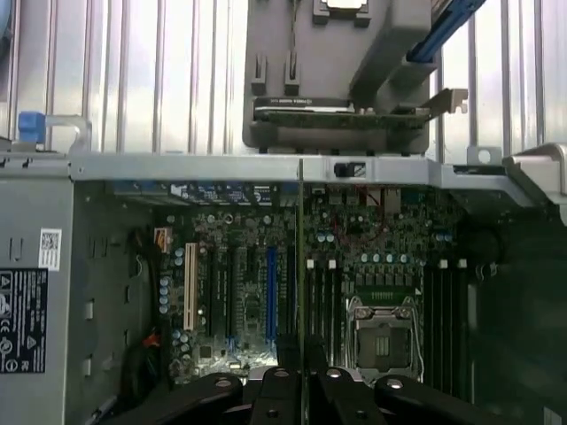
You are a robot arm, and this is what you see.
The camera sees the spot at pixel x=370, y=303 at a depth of 36.4 cm.
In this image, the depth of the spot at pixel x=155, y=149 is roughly 38.3 cm.
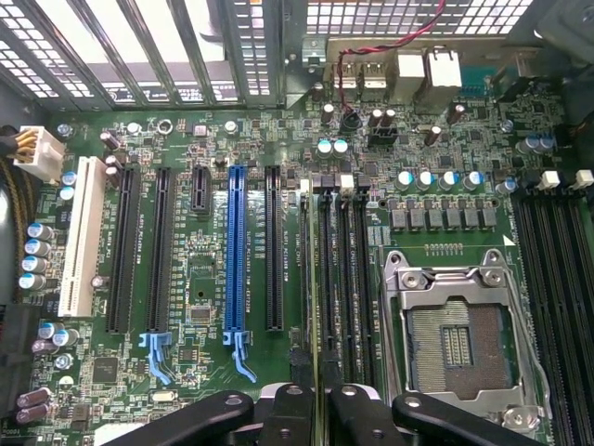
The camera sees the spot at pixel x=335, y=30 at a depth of 19.3 cm.
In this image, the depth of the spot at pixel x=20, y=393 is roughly 17.6 cm.
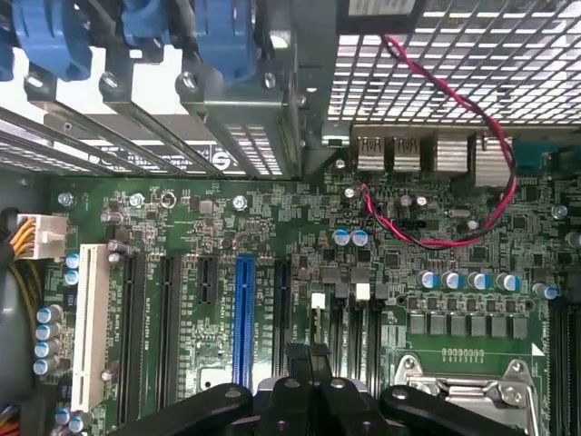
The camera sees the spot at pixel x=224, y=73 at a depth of 8.2 cm.
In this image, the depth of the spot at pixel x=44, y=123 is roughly 11.3 cm.
